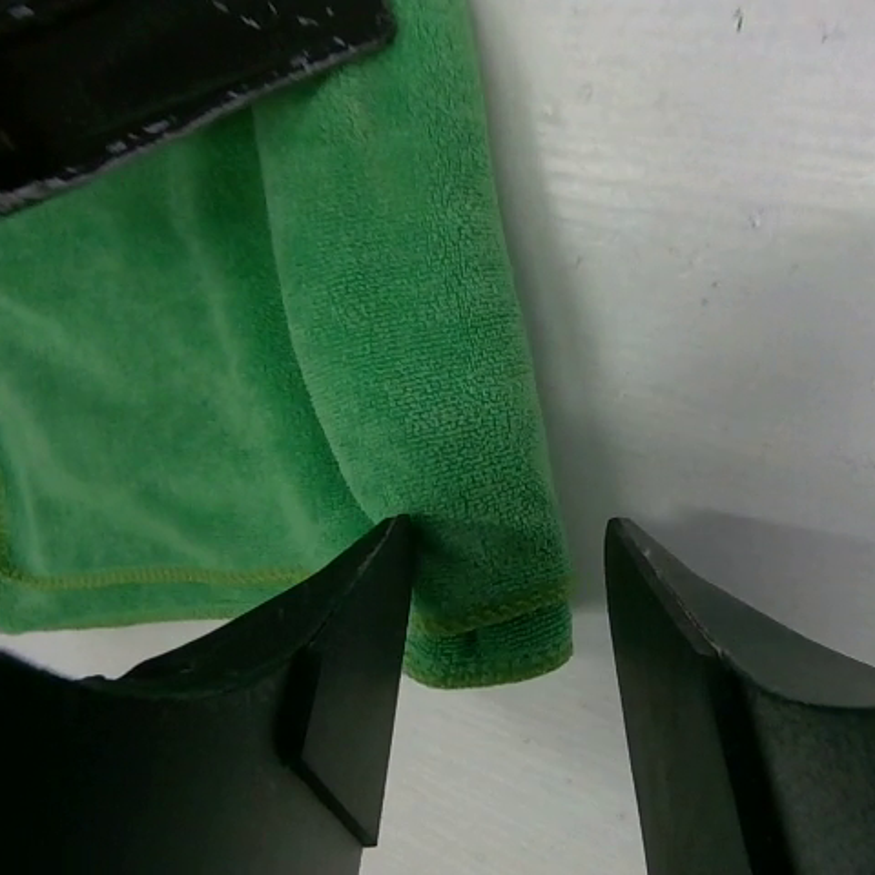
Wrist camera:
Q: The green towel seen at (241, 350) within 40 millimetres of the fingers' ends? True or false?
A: False
